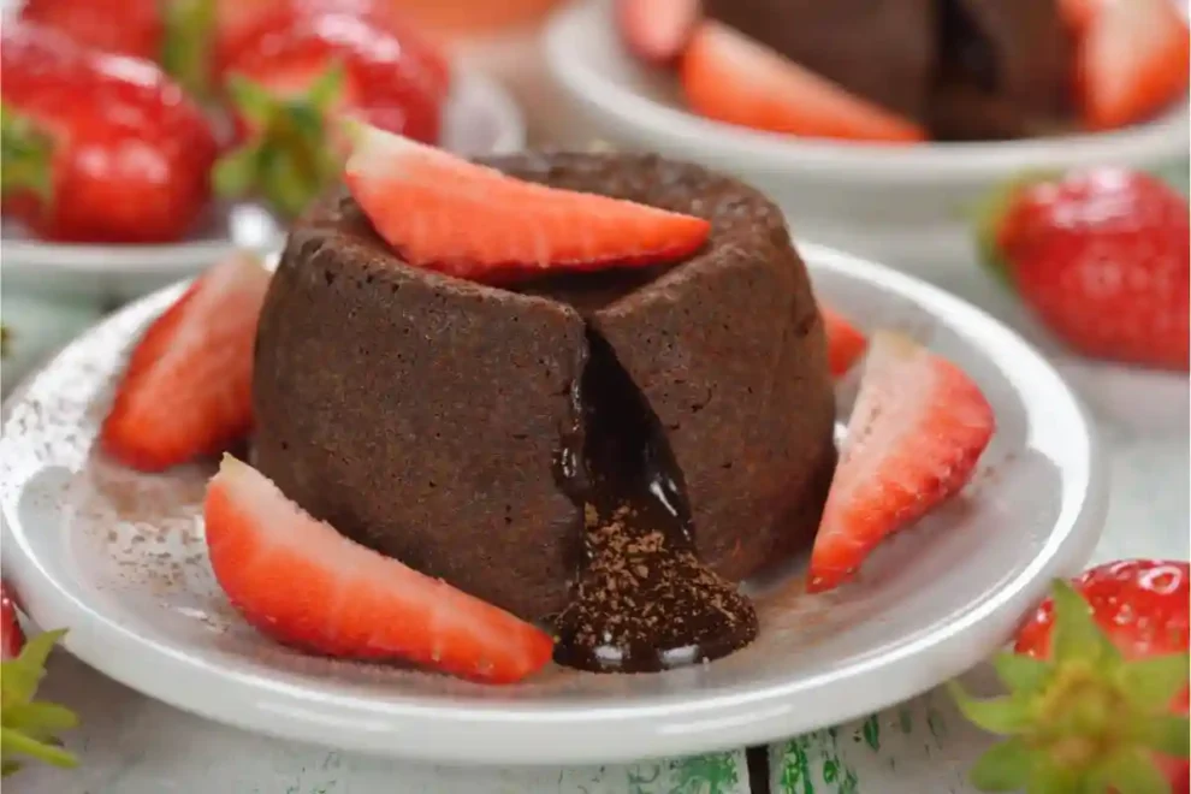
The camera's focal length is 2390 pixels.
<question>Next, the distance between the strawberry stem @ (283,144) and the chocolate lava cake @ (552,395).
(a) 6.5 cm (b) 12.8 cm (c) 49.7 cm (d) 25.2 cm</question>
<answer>(b)</answer>
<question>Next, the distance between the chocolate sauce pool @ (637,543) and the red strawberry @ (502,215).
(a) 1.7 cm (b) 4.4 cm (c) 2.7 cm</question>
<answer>(b)</answer>
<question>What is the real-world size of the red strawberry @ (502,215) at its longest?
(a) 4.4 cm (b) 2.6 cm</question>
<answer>(a)</answer>
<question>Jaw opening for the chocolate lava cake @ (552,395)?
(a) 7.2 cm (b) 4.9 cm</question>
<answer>(a)</answer>
